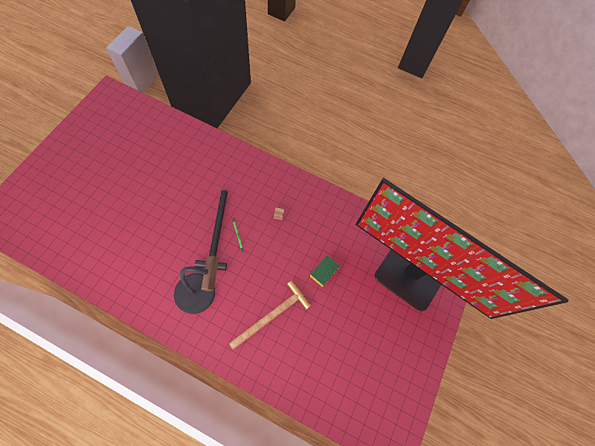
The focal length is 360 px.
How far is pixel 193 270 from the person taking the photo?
931 mm

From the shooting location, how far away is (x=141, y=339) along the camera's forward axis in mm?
1942

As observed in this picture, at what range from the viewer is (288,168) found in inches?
58.22

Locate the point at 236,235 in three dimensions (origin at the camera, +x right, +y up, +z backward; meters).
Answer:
(-0.227, -0.046, -1.353)

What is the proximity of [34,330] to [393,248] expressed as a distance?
1.13 meters

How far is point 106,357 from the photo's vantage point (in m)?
1.23

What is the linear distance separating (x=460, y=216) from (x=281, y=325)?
1611 mm

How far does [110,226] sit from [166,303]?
368 mm

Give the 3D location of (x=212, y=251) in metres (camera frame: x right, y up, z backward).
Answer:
(-0.306, -0.103, -1.301)

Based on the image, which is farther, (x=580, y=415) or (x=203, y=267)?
(x=580, y=415)

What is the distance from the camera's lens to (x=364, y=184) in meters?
2.38

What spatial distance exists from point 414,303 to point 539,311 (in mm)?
1348

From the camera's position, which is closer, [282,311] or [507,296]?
[507,296]

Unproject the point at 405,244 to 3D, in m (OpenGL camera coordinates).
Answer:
(0.346, -0.070, -1.158)

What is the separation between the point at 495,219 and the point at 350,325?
5.246 feet

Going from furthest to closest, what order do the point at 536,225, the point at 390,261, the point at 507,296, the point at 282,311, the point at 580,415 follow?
the point at 536,225 → the point at 580,415 → the point at 390,261 → the point at 282,311 → the point at 507,296

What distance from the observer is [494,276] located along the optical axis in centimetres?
98.4

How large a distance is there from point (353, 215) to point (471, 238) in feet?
1.81

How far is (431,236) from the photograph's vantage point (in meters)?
1.03

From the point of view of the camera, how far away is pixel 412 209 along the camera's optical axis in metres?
0.98

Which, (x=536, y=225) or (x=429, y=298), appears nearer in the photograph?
(x=429, y=298)

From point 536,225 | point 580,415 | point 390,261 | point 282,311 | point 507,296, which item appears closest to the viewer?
point 507,296

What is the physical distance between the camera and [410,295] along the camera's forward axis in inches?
51.44
